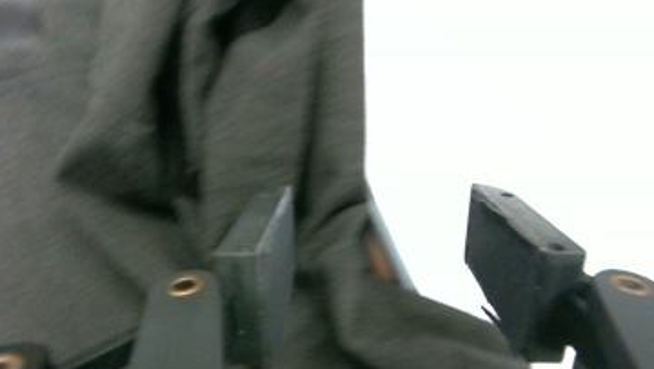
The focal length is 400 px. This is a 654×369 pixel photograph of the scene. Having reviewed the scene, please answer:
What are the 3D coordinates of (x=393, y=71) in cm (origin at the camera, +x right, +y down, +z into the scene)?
(4.5, -7.7, 26.7)

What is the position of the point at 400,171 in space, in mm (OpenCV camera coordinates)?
(47, -8, 248)

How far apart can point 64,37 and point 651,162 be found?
404 millimetres

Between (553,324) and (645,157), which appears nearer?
(553,324)

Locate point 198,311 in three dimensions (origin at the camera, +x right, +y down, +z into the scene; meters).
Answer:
(-0.020, 0.020, 0.064)

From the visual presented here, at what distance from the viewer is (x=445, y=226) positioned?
242 millimetres

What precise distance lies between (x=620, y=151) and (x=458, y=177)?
13.3 centimetres

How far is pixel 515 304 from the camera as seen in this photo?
7.8 cm

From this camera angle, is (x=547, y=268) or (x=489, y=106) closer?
(x=547, y=268)

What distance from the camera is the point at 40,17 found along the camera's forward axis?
247 millimetres

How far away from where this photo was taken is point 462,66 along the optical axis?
0.28m

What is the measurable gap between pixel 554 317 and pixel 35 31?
305 millimetres

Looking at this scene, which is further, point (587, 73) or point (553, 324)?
point (587, 73)

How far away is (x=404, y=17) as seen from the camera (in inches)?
11.05

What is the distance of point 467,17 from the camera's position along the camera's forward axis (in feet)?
0.95

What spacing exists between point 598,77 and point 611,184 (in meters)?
0.09

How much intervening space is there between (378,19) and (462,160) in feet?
0.38

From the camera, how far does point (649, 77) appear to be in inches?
11.67

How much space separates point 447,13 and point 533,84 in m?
0.08

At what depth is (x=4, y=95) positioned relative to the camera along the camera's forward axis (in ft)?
0.77

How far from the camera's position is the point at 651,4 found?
1.039ft
